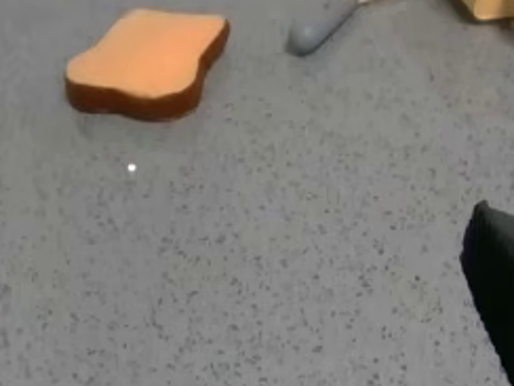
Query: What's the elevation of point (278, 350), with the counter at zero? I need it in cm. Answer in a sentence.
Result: Its height is 0.0 centimetres.
